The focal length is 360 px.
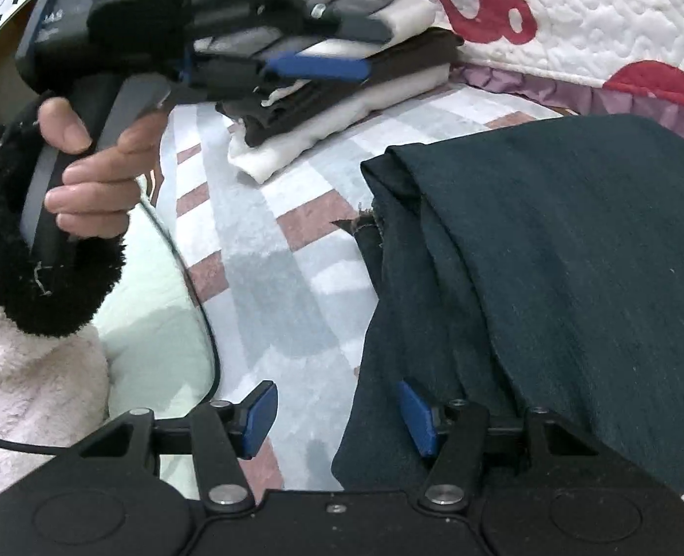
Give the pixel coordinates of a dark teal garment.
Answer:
(563, 284)

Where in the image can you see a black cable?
[209,330]

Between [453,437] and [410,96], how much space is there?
51.5 cm

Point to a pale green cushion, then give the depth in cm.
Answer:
(154, 334), 29.8 cm

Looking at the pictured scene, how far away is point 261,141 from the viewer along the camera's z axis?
416mm

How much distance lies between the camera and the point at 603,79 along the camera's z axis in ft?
0.923

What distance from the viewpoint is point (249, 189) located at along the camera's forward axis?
0.441 metres

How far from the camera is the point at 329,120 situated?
0.438 meters

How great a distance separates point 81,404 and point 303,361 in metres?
0.177

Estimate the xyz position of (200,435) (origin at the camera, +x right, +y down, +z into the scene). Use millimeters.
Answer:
(-33, 36, 74)

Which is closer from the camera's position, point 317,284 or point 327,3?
point 317,284

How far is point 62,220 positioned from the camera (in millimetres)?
139

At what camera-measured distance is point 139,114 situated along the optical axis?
6.11 inches

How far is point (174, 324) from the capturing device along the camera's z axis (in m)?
0.300

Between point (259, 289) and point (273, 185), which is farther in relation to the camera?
point (273, 185)

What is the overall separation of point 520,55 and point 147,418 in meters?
0.539

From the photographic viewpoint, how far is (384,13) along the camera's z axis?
0.376 metres

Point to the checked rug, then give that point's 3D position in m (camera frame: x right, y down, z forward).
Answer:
[263, 270], at (-0.070, -0.007, 0.319)

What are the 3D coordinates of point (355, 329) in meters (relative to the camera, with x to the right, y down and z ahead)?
(0.009, 0.034, 0.241)

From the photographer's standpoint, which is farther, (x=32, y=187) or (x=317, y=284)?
(x=317, y=284)

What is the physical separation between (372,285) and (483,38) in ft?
1.462
